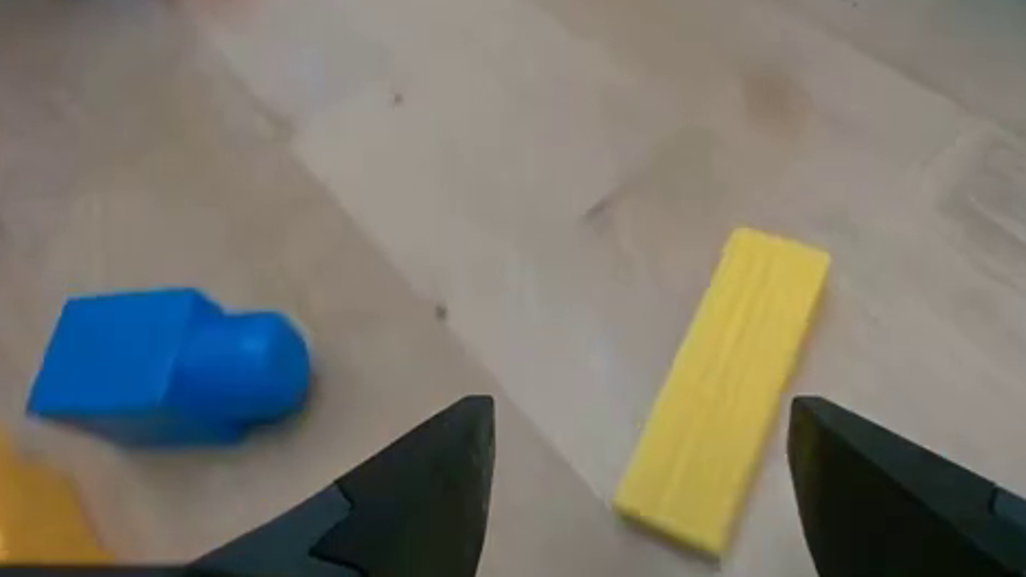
Q: Distance of the blue rounded block from the lens?
A: 16.5 cm.
Q: Distance of the yellow bar from the lens?
A: 15.0 cm.
Q: how long is the blue rounded block
A: 6.2 cm.
Q: Not the pixel distance, the real one: how far is the blue rounded block located at (x=174, y=360) from the yellow bar located at (x=726, y=389)?
A: 12.6 cm.
